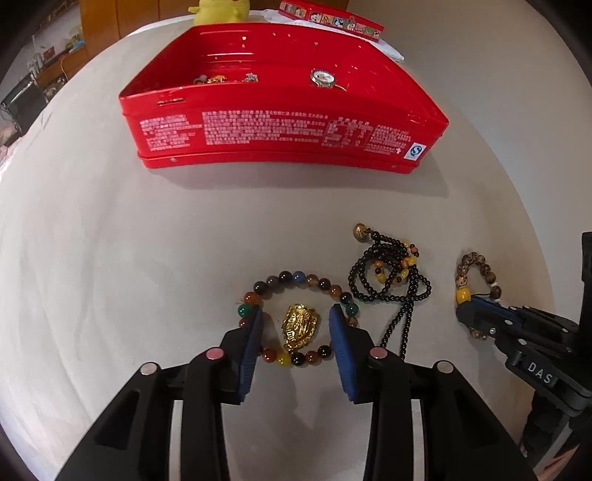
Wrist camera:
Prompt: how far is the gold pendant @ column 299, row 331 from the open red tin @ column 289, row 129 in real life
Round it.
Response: 13cm

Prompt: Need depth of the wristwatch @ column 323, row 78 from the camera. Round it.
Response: 20cm

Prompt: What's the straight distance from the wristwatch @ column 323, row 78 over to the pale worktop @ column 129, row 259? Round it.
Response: 26cm

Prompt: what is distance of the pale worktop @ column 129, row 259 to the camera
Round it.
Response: 12cm

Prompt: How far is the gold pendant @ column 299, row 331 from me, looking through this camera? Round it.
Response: 12cm

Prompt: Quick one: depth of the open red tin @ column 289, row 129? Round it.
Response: 14cm

